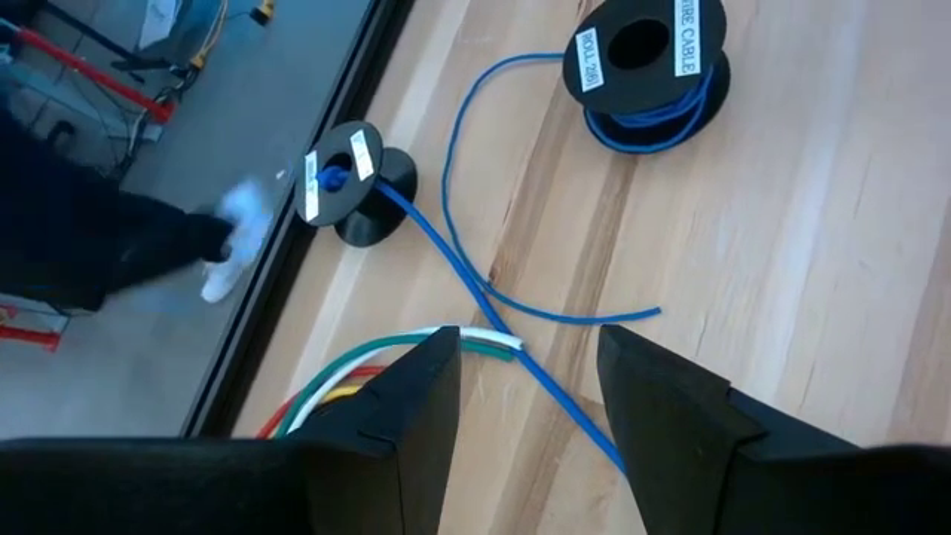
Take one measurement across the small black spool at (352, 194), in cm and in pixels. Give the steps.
Actual size ≈ 5.6 cm
Endpoints: (336, 227), (381, 137)
Size in pixels = sqrt((381 - 336)^2 + (227 - 137)^2) = 101 px
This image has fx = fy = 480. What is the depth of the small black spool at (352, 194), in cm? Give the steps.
Distance from the camera = focal length * actual size / size in pixels = 480 * 5.6 / 101 = 26.6 cm
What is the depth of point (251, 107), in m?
2.086
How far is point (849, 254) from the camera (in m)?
0.173
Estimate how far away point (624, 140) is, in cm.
22.5
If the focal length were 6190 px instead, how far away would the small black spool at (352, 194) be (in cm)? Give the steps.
Distance from the camera = focal length * actual size / size in pixels = 6190 * 5.6 / 101 = 343.2 cm
